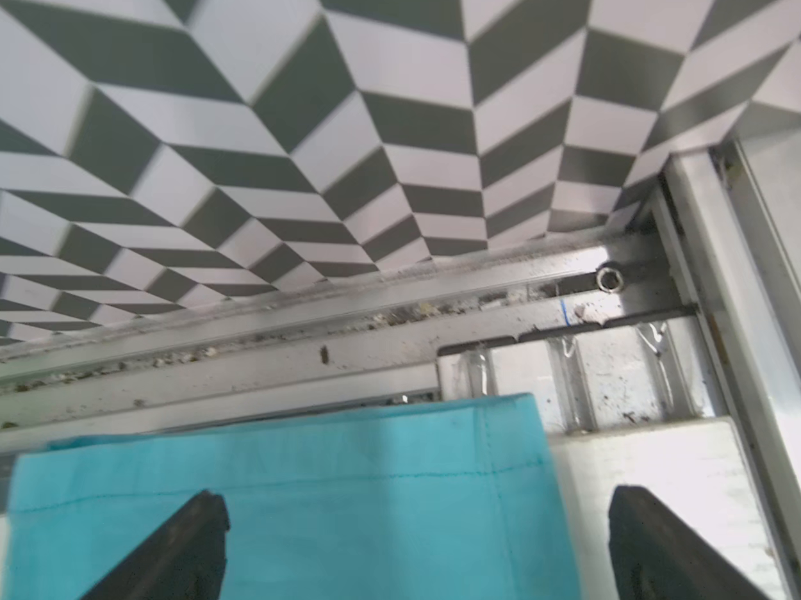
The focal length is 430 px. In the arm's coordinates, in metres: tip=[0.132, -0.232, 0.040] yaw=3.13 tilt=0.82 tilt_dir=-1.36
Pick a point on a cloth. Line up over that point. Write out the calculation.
Cloth: at (407, 478)
Where the gripper would land: (423, 482)
Offset right in the picture: about -0.005 m
Offset up in the picture: about 0.001 m
Picture right, in the arm's axes = (cos(yaw), sin(yaw)) = (cos(3.13), sin(3.13)) = (-1.000, 0.012)
Picture up, in the arm's axes = (-sin(yaw), cos(yaw)) = (-0.012, -1.000)
Move = offset right * picture right + offset up * picture up = -0.005 * (-1.000, 0.012) + 0.001 * (-0.012, -1.000) = (0.005, -0.001) m
Goal = tip + move = (0.132, -0.232) + (0.005, -0.001) = (0.137, -0.233) m
Distance to move = sqrt(0.005^2 + (-0.001)^2) = 0.005 m
Already lined up (within 0.02 m)? 0.005 < 0.02, so yes
